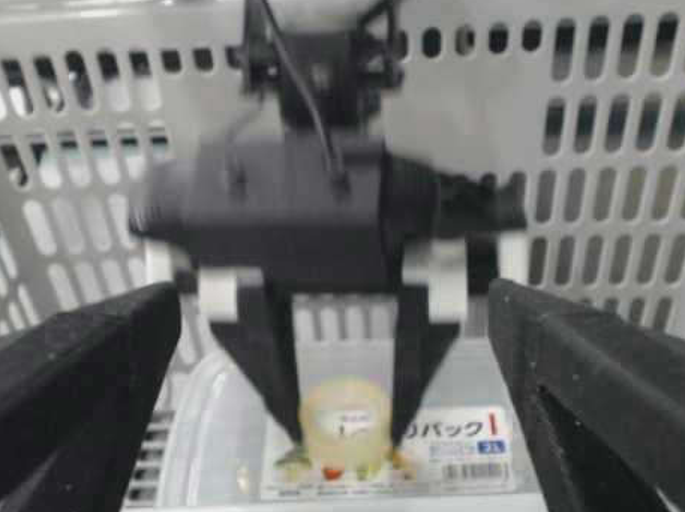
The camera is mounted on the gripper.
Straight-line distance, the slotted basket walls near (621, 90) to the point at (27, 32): 262 mm.
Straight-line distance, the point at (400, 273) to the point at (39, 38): 200 mm.
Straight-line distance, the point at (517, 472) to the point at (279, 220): 170 mm.
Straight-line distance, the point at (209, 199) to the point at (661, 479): 232 mm.
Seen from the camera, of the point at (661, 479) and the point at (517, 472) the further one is the point at (517, 472).
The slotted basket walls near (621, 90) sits 443 mm from the camera.
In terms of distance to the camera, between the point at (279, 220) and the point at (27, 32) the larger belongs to the point at (27, 32).
